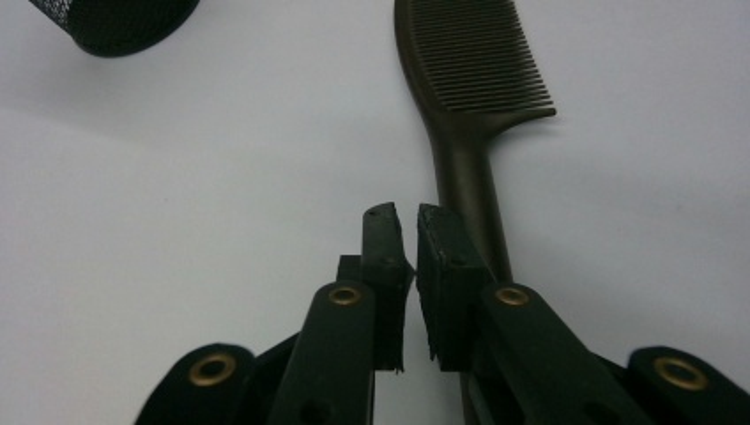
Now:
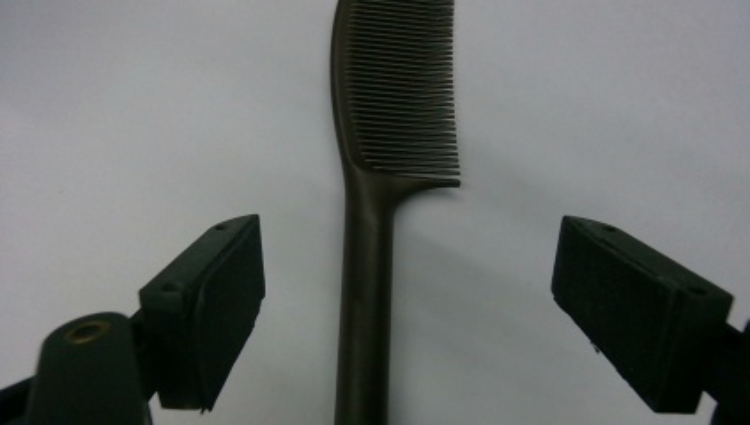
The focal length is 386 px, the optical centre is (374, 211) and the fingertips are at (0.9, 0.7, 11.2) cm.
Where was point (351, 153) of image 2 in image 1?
[429, 102]
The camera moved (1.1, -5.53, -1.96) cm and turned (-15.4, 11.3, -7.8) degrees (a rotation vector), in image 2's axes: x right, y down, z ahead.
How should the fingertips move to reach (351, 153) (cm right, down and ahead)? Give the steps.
Match in image 1: (429, 102)
Lens distortion: small
With the camera's turn undone = (429, 102) rotated by (15.4, -11.3, 7.8) degrees = (378, -15)
Disparity in y = -15 - 153 = -168 px
Pixels from centre = -15 - 211 = -226 px
Depth = (focal length · move down - pixels from centre · move ahead) / disparity = (386 · (-5.53) - (-226) · (-1.96)) / (-168) = (-2134.58 - 442.96) / (-168) = -2577.54 / (-168) = 15.3 cm
Right of the camera = (x - centre x) · depth / focal length = (351 - 374) · 15.3 / 386 = -0.9 cm
Down from the camera = (y - centre y) · depth / focal length = (153 - 211) · 15.3 / 386 = -2.3 cm
From the fingertips = (right, down, depth) - fingertips = (-0.9, -2.3, 15.3) - (0.9, 0.7, 11.2) = (-1.8, -3.0, 4.1) cm
If I closed now, would that point be between the fingertips? no
